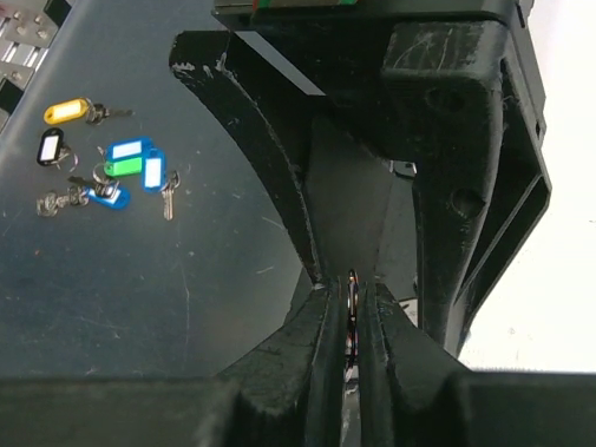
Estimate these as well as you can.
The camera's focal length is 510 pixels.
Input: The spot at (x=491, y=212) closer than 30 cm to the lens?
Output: yes
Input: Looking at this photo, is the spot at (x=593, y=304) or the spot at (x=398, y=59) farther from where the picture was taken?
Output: the spot at (x=593, y=304)
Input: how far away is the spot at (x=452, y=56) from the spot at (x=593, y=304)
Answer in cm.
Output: 39.4 cm
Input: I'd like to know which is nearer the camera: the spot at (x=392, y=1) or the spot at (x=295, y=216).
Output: the spot at (x=392, y=1)
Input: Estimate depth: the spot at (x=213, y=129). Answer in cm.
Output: 54.2 cm
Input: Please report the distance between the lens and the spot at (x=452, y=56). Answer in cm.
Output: 9.4 cm
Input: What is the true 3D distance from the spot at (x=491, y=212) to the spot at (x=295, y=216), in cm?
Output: 6.1 cm
